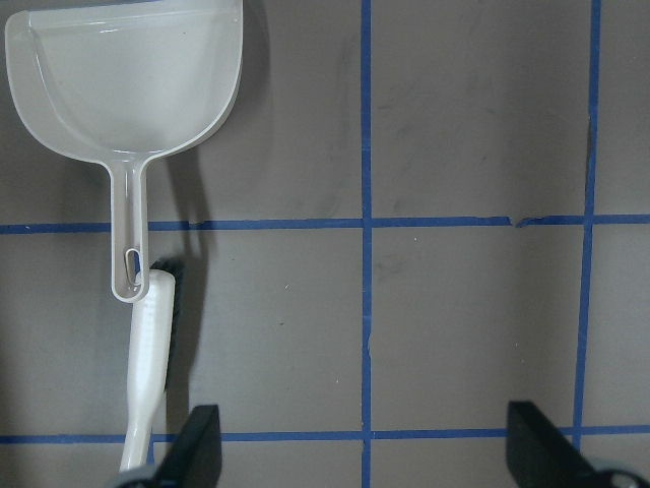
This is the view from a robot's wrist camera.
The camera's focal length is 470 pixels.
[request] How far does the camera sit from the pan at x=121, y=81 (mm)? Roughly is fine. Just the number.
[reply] 480
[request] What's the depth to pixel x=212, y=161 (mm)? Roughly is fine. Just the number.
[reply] 493
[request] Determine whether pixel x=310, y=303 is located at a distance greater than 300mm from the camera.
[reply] yep
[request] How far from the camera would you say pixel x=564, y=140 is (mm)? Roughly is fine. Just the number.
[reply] 491
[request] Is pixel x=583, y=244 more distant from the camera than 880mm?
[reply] nope
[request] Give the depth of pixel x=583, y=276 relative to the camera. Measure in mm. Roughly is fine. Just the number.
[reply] 506
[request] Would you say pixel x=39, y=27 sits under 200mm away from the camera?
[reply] nope
